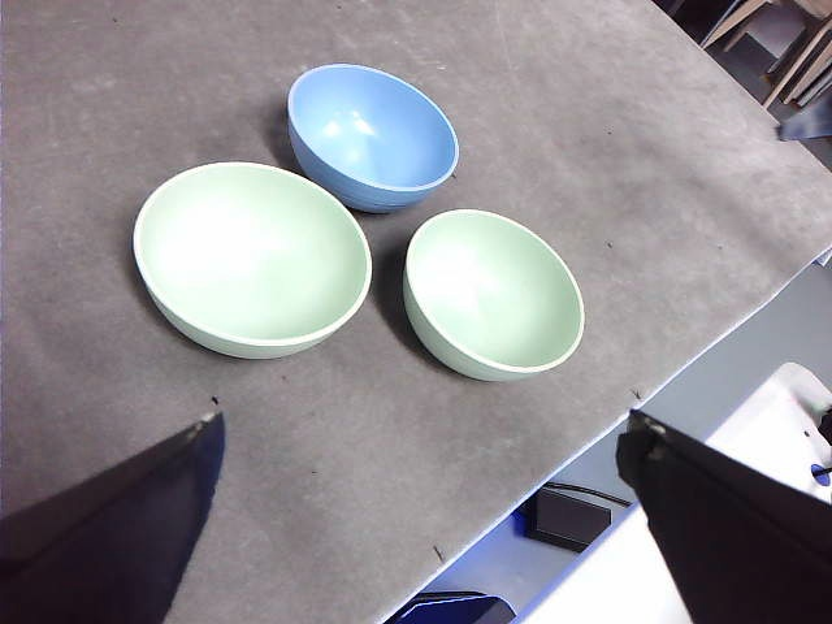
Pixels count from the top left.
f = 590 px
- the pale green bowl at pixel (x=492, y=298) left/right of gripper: Right.
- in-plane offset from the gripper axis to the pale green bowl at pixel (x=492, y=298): Right: 0.054m, down: 0.086m.
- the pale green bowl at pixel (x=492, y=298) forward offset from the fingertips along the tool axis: 0.341m.
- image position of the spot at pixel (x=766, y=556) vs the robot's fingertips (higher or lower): Lower.
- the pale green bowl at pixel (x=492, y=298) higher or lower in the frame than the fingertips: Higher.
